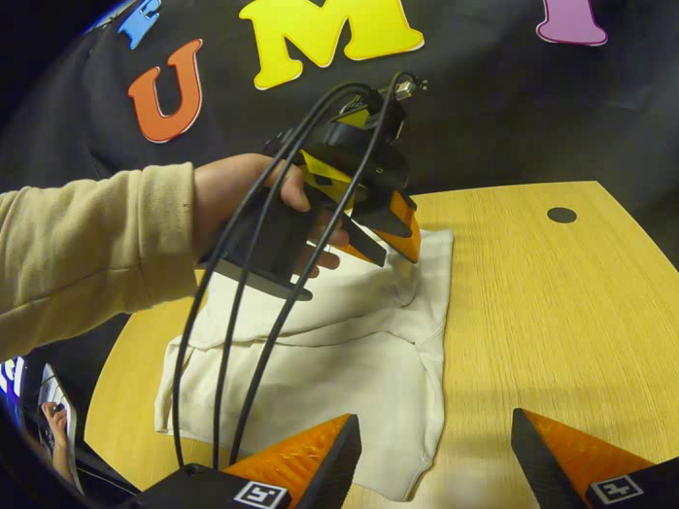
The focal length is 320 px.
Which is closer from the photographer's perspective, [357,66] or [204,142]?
[357,66]

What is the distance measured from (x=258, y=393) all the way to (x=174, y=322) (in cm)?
32.2

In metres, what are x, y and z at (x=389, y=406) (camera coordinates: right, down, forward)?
(0.040, 0.170, 0.273)

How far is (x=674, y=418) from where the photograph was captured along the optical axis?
11.8 centimetres

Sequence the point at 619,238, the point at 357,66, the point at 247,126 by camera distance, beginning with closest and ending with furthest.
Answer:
1. the point at 619,238
2. the point at 357,66
3. the point at 247,126

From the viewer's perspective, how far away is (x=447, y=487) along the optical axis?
186mm

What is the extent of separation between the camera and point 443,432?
23.4cm

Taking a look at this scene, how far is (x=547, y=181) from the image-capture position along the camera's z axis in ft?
1.79

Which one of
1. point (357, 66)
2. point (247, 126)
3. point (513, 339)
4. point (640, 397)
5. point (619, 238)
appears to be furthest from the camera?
point (247, 126)

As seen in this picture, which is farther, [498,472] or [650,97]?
[650,97]

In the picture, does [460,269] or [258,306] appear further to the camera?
[258,306]

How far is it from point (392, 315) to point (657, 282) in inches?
14.58

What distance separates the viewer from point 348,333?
1.226 ft

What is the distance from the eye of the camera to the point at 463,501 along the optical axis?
0.551 feet

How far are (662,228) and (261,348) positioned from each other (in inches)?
35.54

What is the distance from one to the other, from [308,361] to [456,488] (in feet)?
0.78

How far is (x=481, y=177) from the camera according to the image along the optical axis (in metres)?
0.59

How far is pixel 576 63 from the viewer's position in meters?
0.35

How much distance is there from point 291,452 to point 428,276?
33.6 centimetres

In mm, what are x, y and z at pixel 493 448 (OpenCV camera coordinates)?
(123, 197, 200)

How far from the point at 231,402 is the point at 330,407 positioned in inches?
5.84

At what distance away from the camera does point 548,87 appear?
412 mm

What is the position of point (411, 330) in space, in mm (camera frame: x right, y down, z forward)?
(77, 96, 327)
